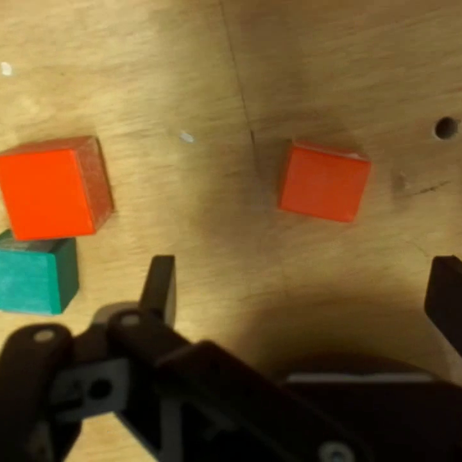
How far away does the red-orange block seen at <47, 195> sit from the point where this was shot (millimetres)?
194 millimetres
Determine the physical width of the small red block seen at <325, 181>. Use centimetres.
3.4 centimetres
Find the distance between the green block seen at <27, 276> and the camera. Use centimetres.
21.3 centimetres
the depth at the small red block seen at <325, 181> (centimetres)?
19.2 centimetres
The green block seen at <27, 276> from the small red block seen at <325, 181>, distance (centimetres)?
13.8 centimetres
